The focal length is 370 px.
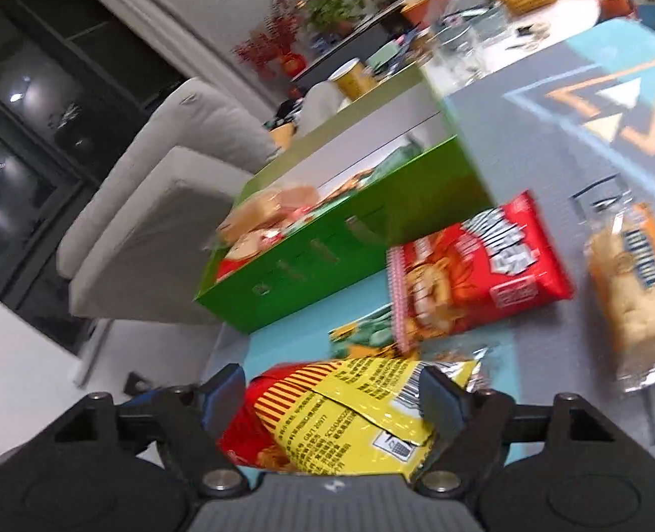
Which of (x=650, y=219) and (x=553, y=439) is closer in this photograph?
(x=553, y=439)

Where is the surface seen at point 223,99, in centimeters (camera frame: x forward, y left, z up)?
(58.7, 18.0, 29.1)

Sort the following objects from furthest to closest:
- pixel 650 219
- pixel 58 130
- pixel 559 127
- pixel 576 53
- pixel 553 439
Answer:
1. pixel 58 130
2. pixel 576 53
3. pixel 559 127
4. pixel 650 219
5. pixel 553 439

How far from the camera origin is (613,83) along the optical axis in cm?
22.5

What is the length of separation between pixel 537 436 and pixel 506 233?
0.144 metres

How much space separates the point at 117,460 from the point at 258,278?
0.267m

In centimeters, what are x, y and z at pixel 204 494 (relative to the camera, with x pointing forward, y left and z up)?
(5.1, 2.1, -3.8)

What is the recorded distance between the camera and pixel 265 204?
14.51 inches

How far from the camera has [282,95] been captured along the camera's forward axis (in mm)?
2370

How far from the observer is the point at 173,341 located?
1.288m

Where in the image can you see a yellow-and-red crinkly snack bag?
(343, 413)

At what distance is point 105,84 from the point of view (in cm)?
154.1

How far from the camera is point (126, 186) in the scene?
23.64 inches

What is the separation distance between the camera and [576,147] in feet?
0.731

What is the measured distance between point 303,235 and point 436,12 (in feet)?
2.614

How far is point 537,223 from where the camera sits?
18.7cm

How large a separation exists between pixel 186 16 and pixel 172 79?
477 mm

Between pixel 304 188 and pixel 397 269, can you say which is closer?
pixel 397 269
